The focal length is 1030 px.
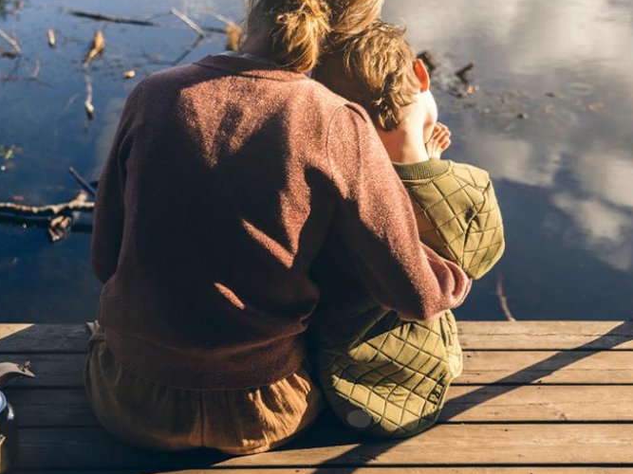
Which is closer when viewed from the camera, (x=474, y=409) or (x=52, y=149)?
(x=474, y=409)

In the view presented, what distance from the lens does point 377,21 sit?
206 cm

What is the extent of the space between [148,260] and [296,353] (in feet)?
1.31

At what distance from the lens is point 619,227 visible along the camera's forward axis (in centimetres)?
557

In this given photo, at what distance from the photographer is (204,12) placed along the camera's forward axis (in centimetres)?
761

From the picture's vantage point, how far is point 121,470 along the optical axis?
7.11 ft

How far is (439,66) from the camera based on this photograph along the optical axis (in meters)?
7.04

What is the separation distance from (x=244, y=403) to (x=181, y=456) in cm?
20

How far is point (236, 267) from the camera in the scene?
6.56 feet

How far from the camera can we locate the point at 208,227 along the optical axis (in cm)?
196

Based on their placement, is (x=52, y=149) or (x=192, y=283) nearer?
(x=192, y=283)

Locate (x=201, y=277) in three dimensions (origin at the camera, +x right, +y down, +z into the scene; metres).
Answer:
(-0.22, 0.08, 2.00)

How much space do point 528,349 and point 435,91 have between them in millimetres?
4182

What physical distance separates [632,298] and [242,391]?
334cm

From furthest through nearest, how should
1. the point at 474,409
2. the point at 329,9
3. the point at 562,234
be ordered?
the point at 562,234 > the point at 474,409 > the point at 329,9

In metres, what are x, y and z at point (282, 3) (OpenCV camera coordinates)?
(-0.06, -0.44, 1.93)

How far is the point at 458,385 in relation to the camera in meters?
2.58

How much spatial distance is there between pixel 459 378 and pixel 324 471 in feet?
1.80

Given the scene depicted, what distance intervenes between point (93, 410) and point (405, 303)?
0.78 meters

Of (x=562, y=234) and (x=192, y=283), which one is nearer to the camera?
(x=192, y=283)

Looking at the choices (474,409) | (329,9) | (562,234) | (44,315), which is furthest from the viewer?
(562,234)

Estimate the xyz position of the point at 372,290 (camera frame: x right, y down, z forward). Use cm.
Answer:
(11, 11, 208)

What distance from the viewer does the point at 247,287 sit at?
2.03 m
